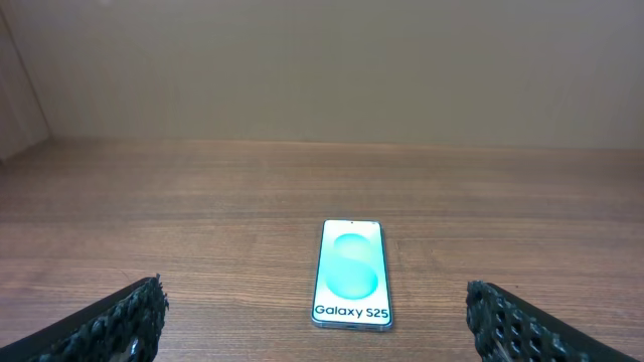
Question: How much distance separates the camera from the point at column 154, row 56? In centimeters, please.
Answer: 55.8cm

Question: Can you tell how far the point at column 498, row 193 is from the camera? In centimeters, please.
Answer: 47.3cm

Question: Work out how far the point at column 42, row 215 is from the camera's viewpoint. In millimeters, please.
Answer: 413mm

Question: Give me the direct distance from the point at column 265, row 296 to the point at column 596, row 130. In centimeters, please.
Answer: 66.4cm

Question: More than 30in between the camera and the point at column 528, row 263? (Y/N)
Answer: N

